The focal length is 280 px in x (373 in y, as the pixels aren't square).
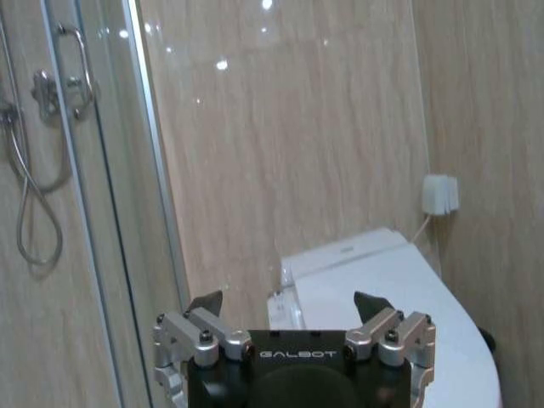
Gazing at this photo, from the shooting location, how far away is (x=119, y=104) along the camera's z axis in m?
1.055

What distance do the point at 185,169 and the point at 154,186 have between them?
0.430 feet

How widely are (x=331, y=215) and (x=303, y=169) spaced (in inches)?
7.45

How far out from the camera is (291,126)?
1.127 meters

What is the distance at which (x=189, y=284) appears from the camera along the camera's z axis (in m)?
1.109

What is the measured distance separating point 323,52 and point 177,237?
0.815 m

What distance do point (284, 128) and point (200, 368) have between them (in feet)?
3.424

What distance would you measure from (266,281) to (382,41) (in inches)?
34.93

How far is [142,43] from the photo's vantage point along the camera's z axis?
102.8cm

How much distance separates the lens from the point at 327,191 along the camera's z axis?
1.150 metres

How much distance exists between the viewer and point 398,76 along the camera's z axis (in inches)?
45.26

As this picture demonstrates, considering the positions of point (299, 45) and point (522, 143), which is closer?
point (522, 143)

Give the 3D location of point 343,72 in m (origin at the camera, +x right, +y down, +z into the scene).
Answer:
(0.285, -0.417, 1.133)

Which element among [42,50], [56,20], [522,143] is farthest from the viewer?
[42,50]

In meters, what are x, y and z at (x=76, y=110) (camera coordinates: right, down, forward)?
(-0.464, -0.170, 0.637)

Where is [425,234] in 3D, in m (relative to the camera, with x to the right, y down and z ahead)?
(0.659, 0.089, 1.197)

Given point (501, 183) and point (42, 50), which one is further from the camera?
point (42, 50)

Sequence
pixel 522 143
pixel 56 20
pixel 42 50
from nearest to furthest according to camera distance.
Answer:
pixel 56 20, pixel 522 143, pixel 42 50

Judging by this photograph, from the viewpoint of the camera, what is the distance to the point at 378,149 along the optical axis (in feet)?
3.815

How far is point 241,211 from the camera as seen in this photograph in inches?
43.98

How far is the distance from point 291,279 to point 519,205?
71.6cm

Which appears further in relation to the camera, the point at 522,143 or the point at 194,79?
the point at 194,79

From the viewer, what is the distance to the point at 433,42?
1056 mm
